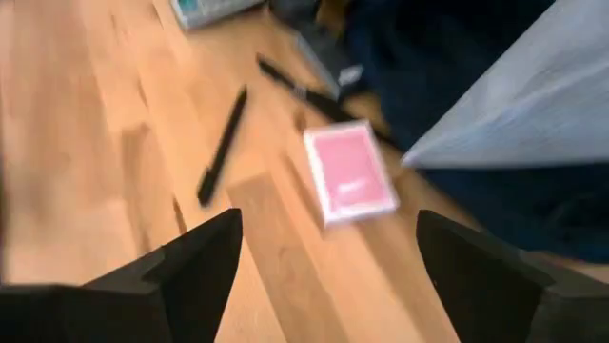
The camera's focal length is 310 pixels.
Input: Does the ray from the fingers go within 4 centimeters of the black pen seen at (212, 172)? True or false?
Output: false
Input: how far till the fingertips are even with the black pen seen at (212, 172)
(in cm)
Output: about 17.6 centimeters
